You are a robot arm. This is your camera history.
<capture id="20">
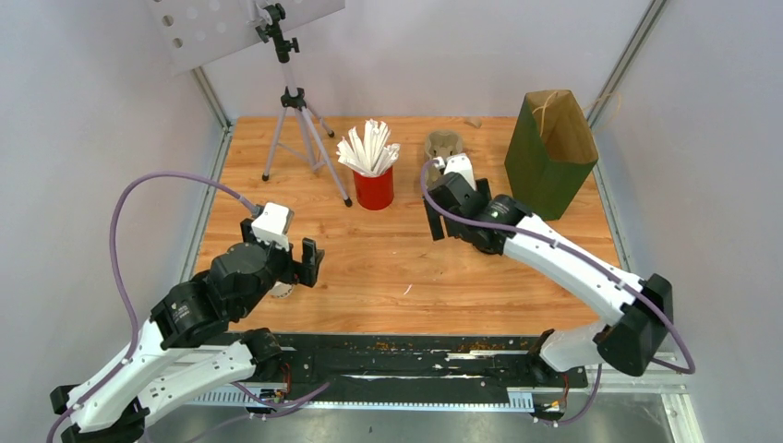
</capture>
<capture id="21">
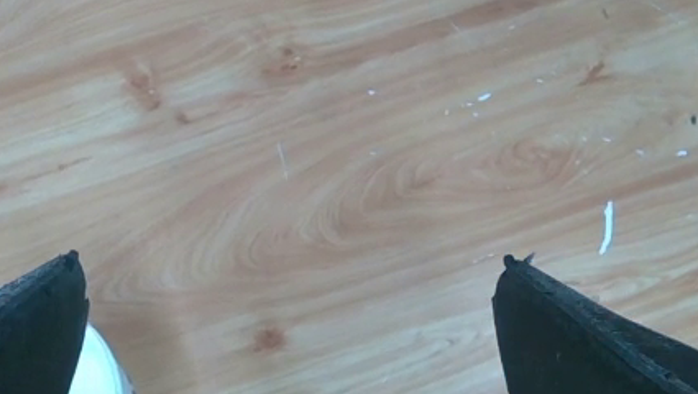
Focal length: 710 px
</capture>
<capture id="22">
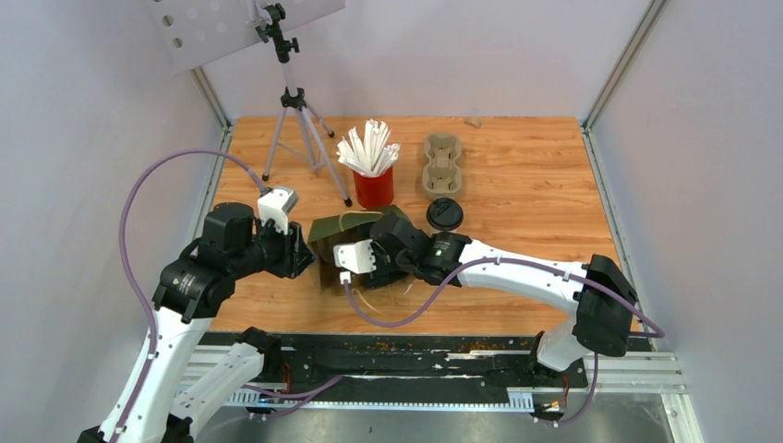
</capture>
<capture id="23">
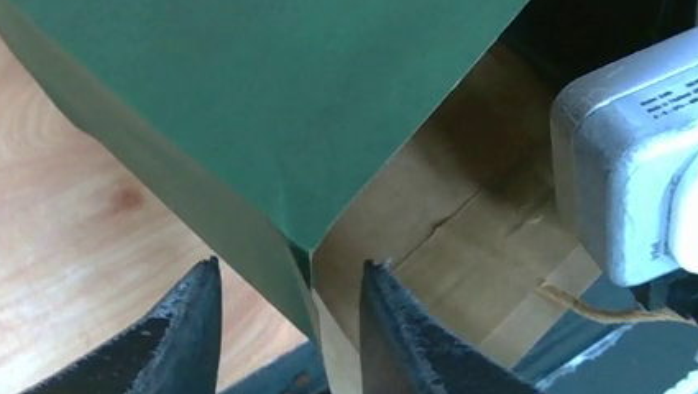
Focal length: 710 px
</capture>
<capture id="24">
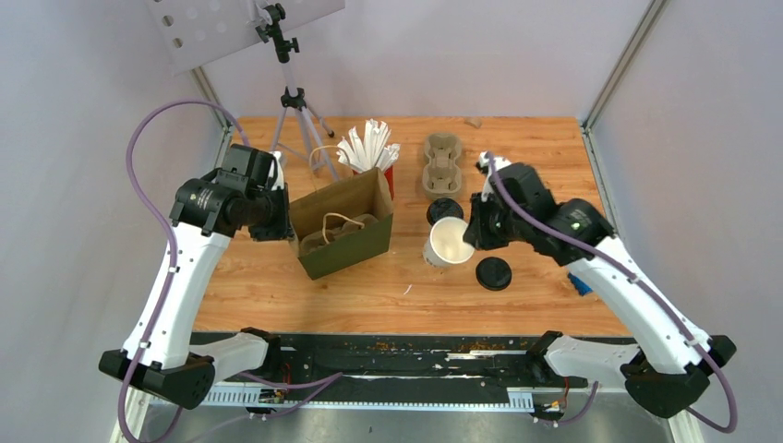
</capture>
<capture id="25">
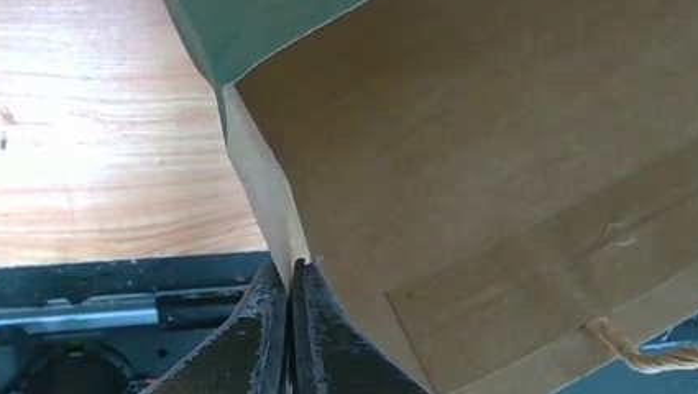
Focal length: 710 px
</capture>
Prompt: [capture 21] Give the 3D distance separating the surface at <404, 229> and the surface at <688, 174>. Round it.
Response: 18 cm

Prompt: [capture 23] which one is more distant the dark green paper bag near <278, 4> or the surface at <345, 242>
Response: the surface at <345, 242>

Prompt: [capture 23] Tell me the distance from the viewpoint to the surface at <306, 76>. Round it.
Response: 13 cm

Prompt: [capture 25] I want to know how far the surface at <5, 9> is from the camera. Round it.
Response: 34 cm

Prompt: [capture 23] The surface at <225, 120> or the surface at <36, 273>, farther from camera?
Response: the surface at <36, 273>

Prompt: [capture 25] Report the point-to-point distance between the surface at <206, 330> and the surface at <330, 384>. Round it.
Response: 36 cm

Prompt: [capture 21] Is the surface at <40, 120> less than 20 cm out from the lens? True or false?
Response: false

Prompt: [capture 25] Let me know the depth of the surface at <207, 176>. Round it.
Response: 40 cm

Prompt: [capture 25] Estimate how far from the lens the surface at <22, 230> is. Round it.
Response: 38 cm

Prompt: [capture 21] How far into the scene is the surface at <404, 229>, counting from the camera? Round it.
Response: 42 cm

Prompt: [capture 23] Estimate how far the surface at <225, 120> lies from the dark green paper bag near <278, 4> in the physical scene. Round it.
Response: 3 cm

